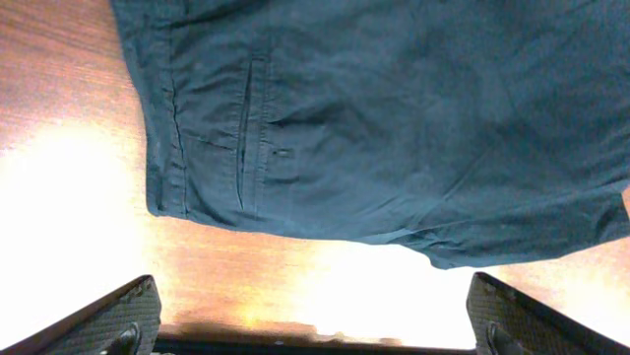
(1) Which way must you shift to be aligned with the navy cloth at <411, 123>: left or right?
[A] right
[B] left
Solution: [A] right
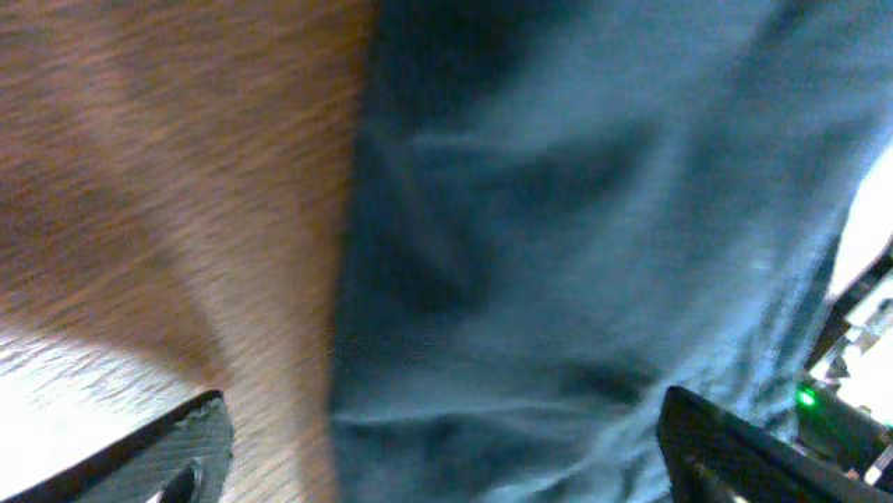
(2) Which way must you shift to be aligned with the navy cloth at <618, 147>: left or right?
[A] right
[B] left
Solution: [A] right
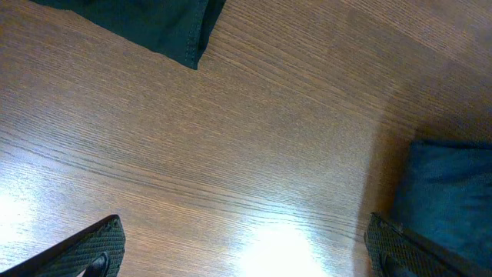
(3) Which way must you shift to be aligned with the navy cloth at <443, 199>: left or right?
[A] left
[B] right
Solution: [B] right
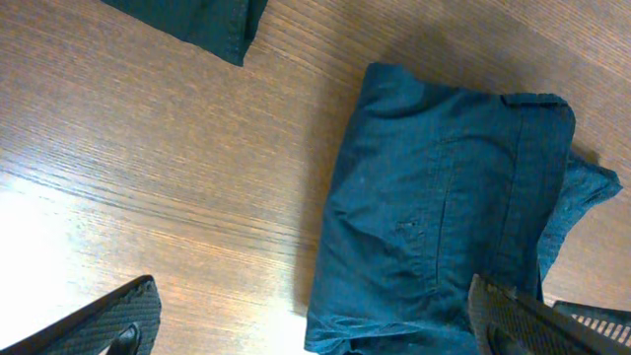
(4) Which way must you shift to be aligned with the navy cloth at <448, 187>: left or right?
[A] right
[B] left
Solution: [A] right
